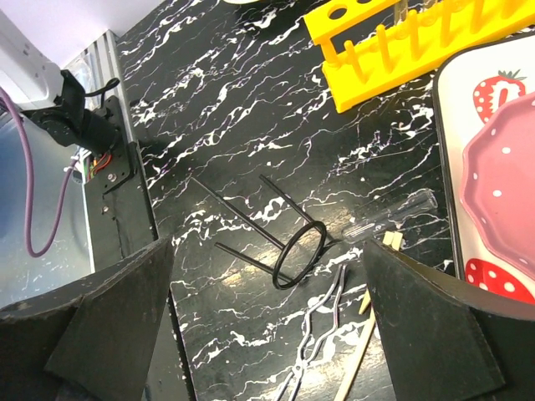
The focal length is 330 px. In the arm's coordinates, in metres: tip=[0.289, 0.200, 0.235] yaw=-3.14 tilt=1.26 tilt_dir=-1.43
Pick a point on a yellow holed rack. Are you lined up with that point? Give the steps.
Yellow holed rack: at (410, 49)
Going straight down, the gripper lands at: (354, 292)
Error right in the picture ≈ 0.096 m
Error up in the picture ≈ 0.271 m
Picture right, in the arm's axes = (cos(yaw), sin(yaw)) = (cos(-3.14), sin(-3.14)) = (-1.000, -0.002)
Picture up, in the arm's axes = (-sin(yaw), cos(yaw)) = (0.002, -1.000)
Move = error right × picture right + error up × picture up = 0.096 × (-1.000, -0.002) + 0.271 × (0.002, -1.000) = (-0.095, -0.271) m
Target = tip + move = (0.289, 0.200) + (-0.095, -0.271) = (0.194, -0.071) m
Distance to move = √((-0.095)² + (-0.271)²) = 0.287 m
Lined up (within 0.02 m)? 0.287 ≥ 0.02, so no
